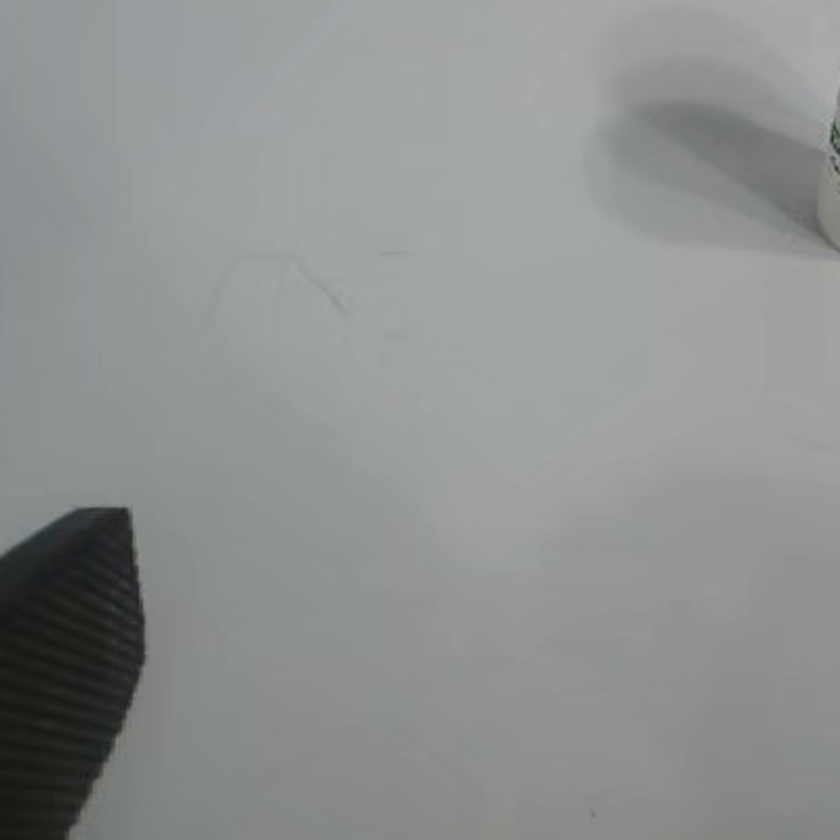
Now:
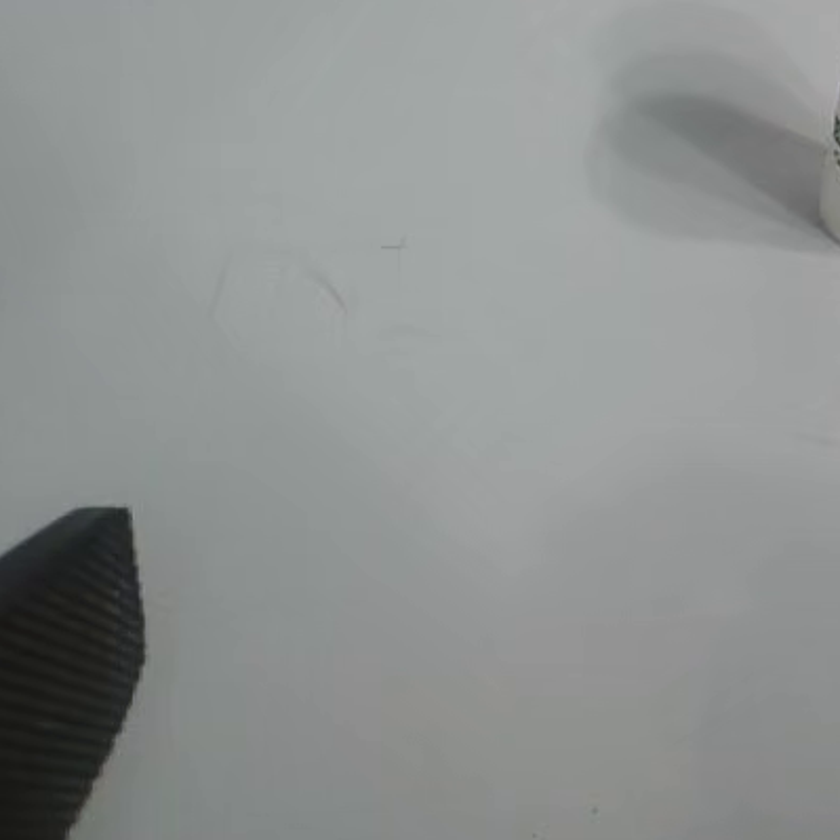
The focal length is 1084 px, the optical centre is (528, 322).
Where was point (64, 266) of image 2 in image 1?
[65, 272]
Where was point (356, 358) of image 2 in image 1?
[355, 364]
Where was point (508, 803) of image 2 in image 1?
[505, 807]
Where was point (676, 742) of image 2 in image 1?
[673, 746]
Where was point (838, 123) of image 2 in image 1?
[835, 129]
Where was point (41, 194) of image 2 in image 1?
[42, 201]
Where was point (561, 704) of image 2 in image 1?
[558, 708]
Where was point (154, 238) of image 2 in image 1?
[155, 244]
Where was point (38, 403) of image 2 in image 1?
[39, 408]
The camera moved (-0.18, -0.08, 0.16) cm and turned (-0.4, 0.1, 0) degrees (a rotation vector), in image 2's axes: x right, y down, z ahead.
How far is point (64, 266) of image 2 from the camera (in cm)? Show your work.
Match in image 1: (65, 272)
Lens distortion: small
Corrected for the turn = (65, 272) rotated by (0.4, -0.1, 0) degrees = (63, 264)
Disparity in y = 264 - 266 = -2 px, too small to triangulate
Depth by eye: about 47.3 cm
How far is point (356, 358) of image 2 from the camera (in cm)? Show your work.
Match in image 1: (355, 364)
Lens distortion: small
Corrected for the turn = (355, 364) rotated by (0.4, -0.1, 0) degrees = (353, 356)
Disparity in x = 353 - 356 = -3 px, too small to triangulate
Depth by eye: about 44.7 cm
